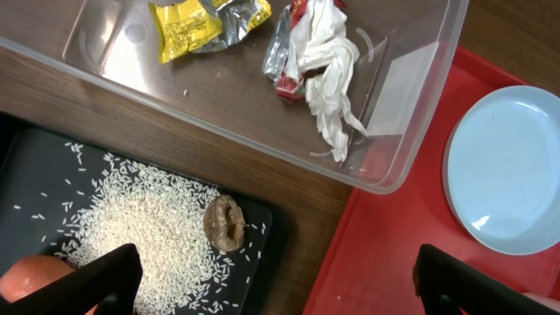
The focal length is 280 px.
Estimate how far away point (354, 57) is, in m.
0.25
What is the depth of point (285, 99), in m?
0.29
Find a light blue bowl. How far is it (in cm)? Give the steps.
Position in the image: (502, 151)
Edges: (501, 89), (501, 251)
Size in pixels = 251 − 89 = 162 px
Real size ≈ 18.1 cm
Distance = focal length × real size ÷ size in pixels = 280 × 18.1 ÷ 162 = 31.3 cm
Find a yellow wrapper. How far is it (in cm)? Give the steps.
Position in the image: (187, 25)
Edges: (159, 32), (220, 21)
Size in pixels = √((220 − 159)² + (32 − 21)²) = 62 px
Real size ≈ 5.5 cm
Distance = focal length × real size ÷ size in pixels = 280 × 5.5 ÷ 62 = 24.8 cm
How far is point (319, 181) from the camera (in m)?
0.30
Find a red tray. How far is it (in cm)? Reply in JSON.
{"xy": [391, 222], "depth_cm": 30.7}
